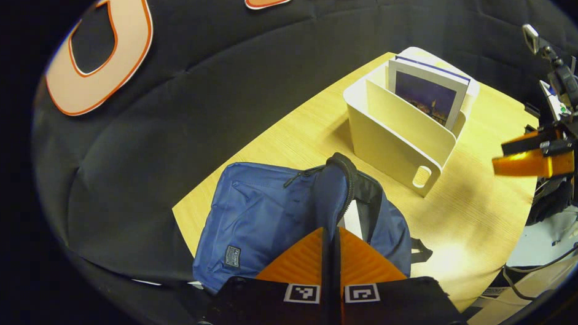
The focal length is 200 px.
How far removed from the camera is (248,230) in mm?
320

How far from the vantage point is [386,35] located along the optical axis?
563 mm

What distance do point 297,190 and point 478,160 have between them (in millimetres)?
445

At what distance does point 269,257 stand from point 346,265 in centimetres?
24.1

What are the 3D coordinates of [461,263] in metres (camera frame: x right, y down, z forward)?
(0.312, 0.235, 0.217)

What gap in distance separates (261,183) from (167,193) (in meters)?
0.285

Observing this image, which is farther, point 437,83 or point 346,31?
point 346,31

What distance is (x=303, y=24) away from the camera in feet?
1.155

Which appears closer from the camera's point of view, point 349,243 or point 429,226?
point 349,243

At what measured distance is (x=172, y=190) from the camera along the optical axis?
445mm

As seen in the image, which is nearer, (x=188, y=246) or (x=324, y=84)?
(x=188, y=246)

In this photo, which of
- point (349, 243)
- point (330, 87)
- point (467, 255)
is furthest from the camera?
point (330, 87)

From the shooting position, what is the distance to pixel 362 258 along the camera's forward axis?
0.310ft

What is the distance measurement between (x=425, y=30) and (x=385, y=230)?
3.830 feet

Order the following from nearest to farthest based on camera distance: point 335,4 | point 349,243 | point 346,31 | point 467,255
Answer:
point 349,243
point 467,255
point 335,4
point 346,31

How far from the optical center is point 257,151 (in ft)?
1.677

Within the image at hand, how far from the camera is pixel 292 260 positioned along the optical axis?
10.0 cm

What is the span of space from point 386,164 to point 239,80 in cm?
36.3

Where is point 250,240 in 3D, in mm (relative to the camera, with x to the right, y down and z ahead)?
(-70, 151, 310)

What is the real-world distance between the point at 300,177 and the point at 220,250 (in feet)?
0.702

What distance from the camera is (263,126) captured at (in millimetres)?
524

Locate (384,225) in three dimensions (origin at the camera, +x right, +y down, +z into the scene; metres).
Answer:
(0.145, 0.116, 0.266)

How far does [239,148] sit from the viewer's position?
0.521 metres
